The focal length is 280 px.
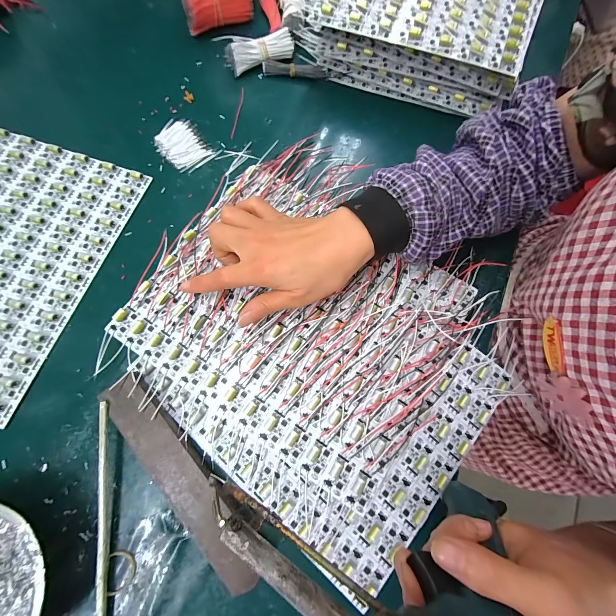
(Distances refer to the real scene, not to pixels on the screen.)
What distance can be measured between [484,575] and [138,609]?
0.827ft

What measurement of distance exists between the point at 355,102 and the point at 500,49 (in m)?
0.165

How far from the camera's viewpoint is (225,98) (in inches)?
15.06

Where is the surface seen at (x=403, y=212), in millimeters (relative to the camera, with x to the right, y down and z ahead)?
(78, -77, 234)

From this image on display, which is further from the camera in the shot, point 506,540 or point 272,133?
point 272,133

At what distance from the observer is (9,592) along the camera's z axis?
0.688 feet

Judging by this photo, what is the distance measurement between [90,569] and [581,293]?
0.420m

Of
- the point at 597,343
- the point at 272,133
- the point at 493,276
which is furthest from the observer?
the point at 272,133

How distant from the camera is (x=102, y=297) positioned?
0.952 feet

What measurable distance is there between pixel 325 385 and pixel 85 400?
224 millimetres

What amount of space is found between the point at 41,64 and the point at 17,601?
598 mm

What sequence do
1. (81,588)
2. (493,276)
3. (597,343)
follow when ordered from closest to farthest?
(597,343) → (81,588) → (493,276)

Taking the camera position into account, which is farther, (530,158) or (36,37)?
(36,37)

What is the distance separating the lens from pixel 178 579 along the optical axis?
0.223 metres

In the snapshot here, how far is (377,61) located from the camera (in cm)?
36.7

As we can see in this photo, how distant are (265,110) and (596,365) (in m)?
0.432

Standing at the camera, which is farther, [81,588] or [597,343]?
[81,588]

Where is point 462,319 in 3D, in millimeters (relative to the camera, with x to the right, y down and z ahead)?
(151, 12, 279)

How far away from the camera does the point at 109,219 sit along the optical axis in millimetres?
315

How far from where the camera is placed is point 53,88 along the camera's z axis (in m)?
0.388

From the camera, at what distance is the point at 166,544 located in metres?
0.229

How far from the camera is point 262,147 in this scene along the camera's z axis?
0.361m

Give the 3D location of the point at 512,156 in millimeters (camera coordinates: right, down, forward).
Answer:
(177, -131, 250)
